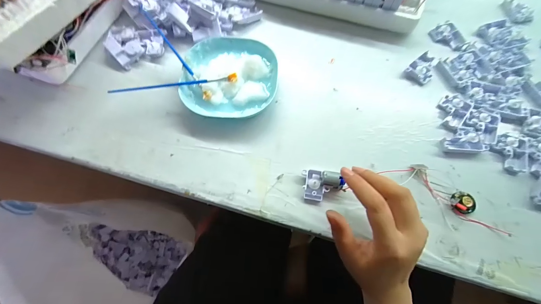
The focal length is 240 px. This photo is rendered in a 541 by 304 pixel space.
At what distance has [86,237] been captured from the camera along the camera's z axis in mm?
729

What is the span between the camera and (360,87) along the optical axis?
0.351 m

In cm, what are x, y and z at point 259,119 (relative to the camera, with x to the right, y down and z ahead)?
(-1.5, -4.5, 32.9)

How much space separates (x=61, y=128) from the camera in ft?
1.077

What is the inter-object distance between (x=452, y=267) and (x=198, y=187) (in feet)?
0.988

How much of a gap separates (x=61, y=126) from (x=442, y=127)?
526 mm

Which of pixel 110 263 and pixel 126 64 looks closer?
pixel 126 64

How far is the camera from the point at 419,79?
0.349 m

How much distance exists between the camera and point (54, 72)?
1.109ft

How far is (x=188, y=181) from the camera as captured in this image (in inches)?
11.82

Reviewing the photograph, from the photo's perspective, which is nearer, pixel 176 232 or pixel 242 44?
pixel 242 44

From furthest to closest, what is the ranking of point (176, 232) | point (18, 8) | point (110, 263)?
1. point (110, 263)
2. point (176, 232)
3. point (18, 8)

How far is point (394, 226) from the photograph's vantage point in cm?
20.5

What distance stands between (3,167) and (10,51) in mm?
774

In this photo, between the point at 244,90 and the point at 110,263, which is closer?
the point at 244,90

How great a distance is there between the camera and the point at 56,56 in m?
0.330

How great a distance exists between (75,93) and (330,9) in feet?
1.342

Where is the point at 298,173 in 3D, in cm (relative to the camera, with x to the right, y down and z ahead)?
(3.6, 2.7, 30.3)

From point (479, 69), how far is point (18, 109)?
26.36 inches

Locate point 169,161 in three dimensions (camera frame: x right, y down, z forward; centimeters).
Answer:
(-13.1, 1.2, 31.1)

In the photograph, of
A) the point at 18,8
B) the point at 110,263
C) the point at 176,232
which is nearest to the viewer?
the point at 18,8

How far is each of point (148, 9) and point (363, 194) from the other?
401 mm

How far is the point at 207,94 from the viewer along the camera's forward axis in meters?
0.327
